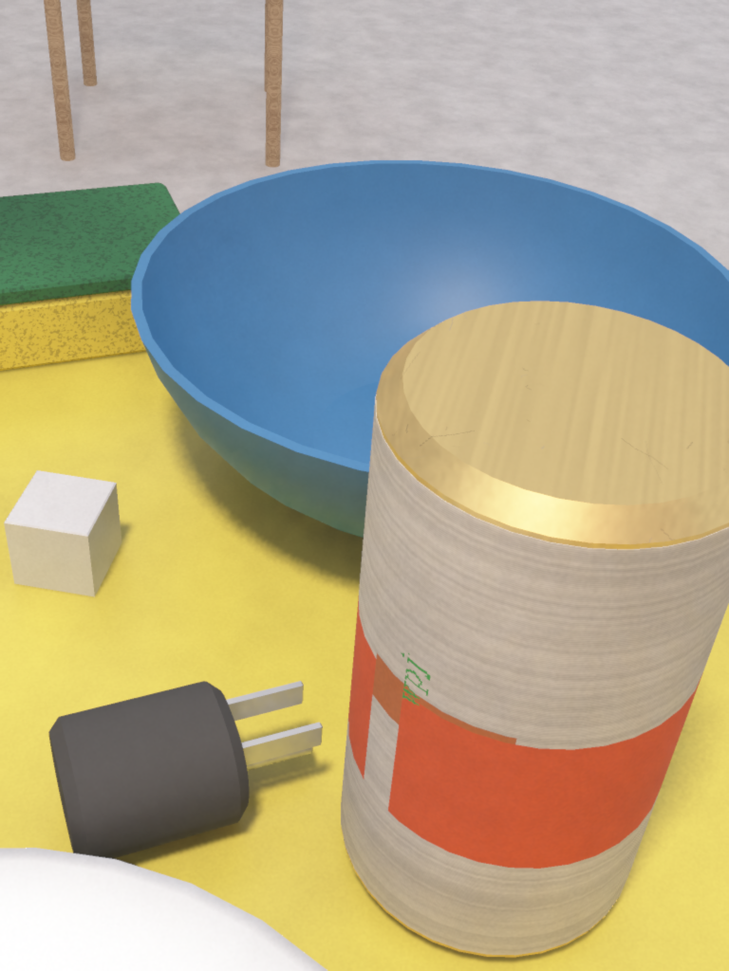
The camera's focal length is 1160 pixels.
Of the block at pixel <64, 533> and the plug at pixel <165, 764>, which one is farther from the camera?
block
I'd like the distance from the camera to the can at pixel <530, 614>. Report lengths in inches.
7.0
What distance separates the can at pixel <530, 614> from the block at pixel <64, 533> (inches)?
6.4
